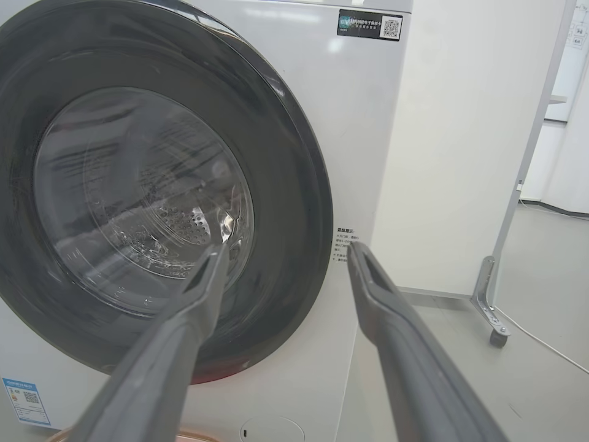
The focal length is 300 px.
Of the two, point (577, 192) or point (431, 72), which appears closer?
point (431, 72)

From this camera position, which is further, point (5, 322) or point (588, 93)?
point (588, 93)

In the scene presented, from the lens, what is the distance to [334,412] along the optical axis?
49.5 centimetres

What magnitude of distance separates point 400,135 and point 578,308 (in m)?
1.044

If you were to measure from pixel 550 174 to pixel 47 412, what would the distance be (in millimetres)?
4115

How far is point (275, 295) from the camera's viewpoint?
40.4 cm

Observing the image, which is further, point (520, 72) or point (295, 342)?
point (520, 72)

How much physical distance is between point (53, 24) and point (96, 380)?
0.508 metres

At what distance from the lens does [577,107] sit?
9.208 ft

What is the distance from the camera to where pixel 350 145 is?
363 millimetres

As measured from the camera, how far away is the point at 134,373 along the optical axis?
0.204 ft

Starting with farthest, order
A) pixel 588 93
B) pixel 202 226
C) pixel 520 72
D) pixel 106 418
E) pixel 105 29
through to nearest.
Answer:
1. pixel 588 93
2. pixel 520 72
3. pixel 202 226
4. pixel 105 29
5. pixel 106 418

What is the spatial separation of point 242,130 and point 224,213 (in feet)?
0.403

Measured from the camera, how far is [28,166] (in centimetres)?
39.0

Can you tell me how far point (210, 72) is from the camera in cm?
33.1

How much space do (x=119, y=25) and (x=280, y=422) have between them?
601 mm

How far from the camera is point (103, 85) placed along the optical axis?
1.146ft

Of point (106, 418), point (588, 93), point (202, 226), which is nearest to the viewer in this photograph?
point (106, 418)

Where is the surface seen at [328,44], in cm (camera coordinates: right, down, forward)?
(3.6, -18.7, 33.2)

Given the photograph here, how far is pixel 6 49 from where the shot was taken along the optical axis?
32.5 cm

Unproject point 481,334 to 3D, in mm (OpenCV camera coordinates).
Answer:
(622, 375, 958)

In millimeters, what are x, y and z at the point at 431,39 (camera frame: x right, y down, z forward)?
(376, -496, 850)

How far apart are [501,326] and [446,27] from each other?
35.25 inches
